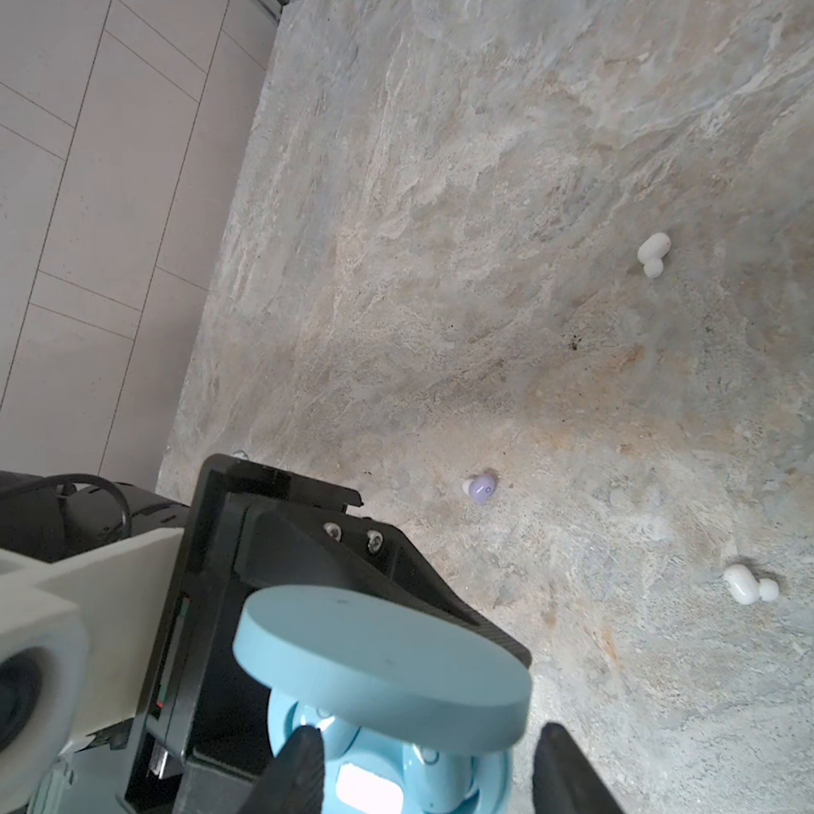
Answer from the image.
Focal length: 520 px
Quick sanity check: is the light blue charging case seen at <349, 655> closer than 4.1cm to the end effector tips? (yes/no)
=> Yes.
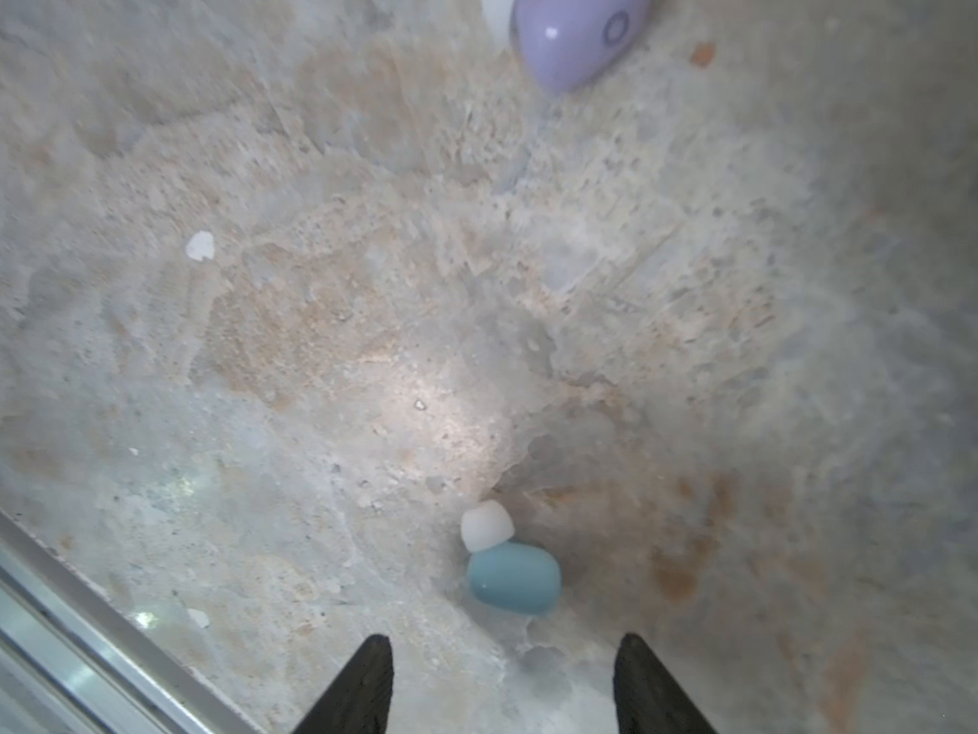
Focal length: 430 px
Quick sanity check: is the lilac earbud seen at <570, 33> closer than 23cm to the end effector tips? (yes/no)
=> Yes.
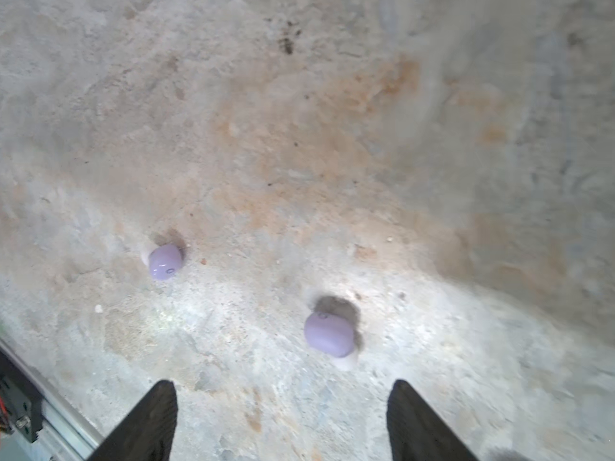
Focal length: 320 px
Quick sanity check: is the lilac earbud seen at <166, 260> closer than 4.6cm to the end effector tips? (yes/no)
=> No.
